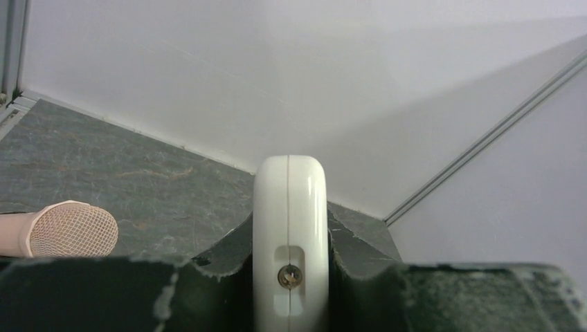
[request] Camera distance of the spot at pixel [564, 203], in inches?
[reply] About 29.9 inches.
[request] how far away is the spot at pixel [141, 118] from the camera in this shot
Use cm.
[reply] About 74.4 centimetres.
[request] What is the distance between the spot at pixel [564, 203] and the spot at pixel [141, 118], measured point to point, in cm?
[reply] About 110.2 centimetres.
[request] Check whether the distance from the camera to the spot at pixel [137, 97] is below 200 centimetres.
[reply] Yes.
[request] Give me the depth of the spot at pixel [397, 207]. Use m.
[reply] About 1.165 metres.
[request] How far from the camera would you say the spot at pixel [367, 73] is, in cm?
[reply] About 76.3 centimetres.
